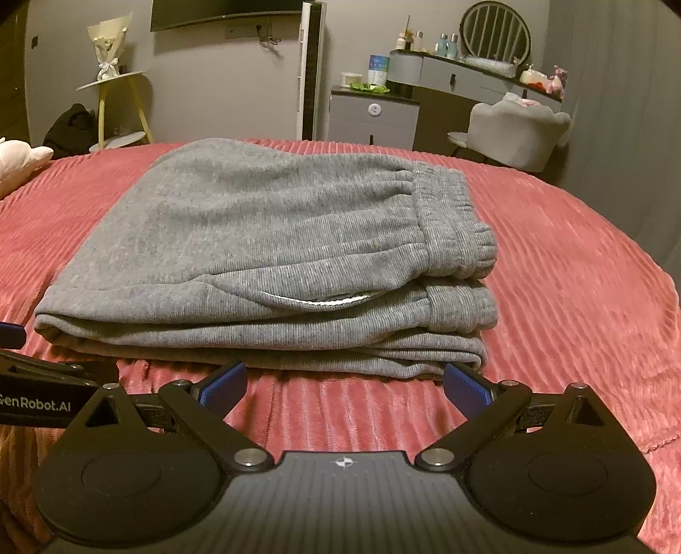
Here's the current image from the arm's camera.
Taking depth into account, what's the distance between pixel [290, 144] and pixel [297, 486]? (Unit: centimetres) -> 52.7 centimetres
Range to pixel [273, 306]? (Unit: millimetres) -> 143 millimetres
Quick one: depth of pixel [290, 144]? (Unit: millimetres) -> 486 millimetres
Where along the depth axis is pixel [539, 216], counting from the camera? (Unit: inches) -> 14.9 inches
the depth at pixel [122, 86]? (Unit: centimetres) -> 133.1 centimetres
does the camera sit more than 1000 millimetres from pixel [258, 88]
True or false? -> true
